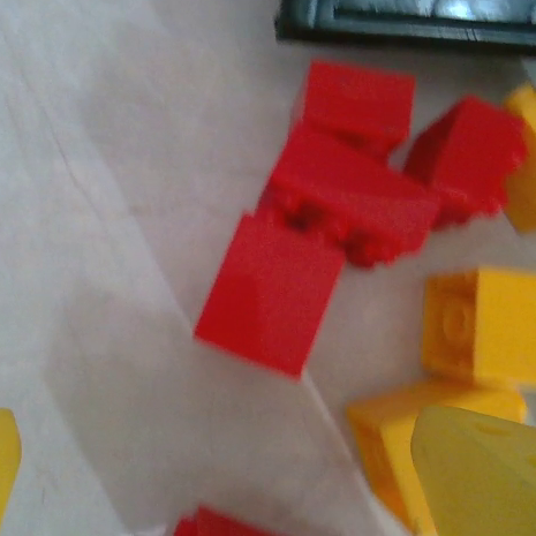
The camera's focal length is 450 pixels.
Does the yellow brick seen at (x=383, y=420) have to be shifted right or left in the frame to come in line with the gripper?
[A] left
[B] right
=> [A] left
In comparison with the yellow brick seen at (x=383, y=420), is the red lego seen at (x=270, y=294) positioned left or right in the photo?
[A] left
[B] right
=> [A] left
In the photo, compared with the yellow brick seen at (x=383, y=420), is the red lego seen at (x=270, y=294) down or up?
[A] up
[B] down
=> [A] up
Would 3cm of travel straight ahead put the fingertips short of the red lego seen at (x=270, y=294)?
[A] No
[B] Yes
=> [B] Yes
